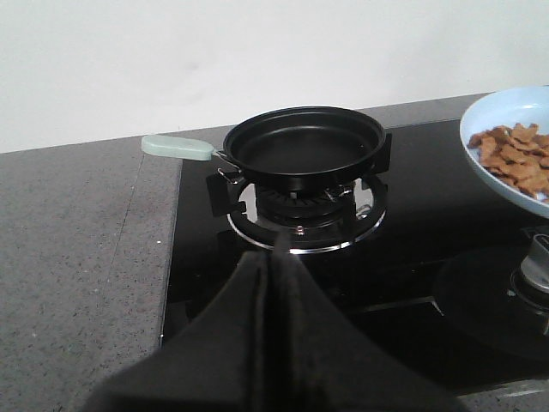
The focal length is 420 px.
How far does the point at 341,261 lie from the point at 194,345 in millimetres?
337

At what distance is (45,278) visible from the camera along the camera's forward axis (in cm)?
41.3

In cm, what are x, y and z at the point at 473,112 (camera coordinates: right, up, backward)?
(18.9, 7.0, -40.3)

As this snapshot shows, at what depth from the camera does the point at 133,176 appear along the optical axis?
579 millimetres

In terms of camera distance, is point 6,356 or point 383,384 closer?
point 383,384

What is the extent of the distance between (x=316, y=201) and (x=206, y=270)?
0.418 feet

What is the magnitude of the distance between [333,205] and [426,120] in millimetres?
326

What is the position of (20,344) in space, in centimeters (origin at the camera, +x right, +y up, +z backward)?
(-20.9, -12.9, -34.7)

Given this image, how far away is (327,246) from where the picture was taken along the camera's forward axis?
0.406 m

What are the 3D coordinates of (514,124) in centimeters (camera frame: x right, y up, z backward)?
(23.6, 6.2, -41.9)

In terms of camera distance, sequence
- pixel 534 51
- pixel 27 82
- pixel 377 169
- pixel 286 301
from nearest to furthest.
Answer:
1. pixel 286 301
2. pixel 377 169
3. pixel 27 82
4. pixel 534 51

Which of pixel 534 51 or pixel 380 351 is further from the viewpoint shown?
pixel 534 51

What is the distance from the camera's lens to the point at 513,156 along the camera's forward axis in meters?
0.384

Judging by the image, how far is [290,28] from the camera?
64.1cm

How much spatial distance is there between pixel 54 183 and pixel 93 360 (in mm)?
327

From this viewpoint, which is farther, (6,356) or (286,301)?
(6,356)

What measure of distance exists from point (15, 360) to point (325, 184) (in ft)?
0.946

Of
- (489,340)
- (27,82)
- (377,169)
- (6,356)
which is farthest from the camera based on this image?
(27,82)

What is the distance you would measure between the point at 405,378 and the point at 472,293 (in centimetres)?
32.9

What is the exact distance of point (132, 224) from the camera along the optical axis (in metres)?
0.482

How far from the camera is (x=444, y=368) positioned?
29.7 cm

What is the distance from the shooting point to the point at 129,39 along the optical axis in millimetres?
615

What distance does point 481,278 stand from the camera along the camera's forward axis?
36.5 cm
